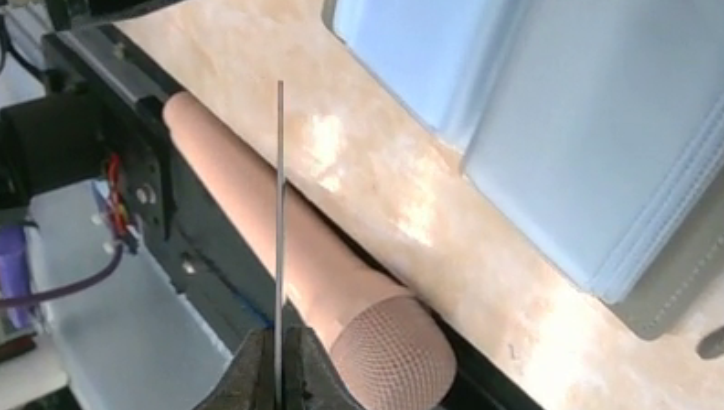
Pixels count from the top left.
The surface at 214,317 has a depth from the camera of 0.48 metres.
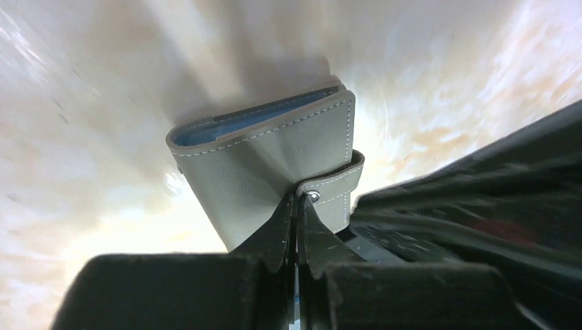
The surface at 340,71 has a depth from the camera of 0.13 metres.
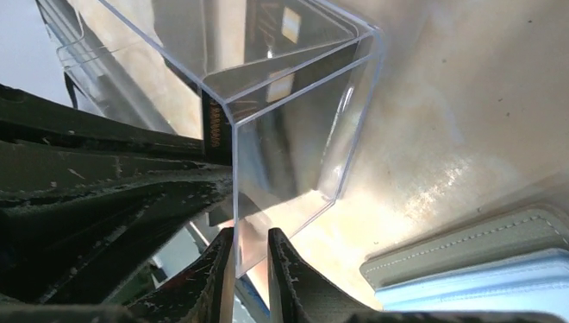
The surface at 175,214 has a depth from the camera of 0.13 metres.
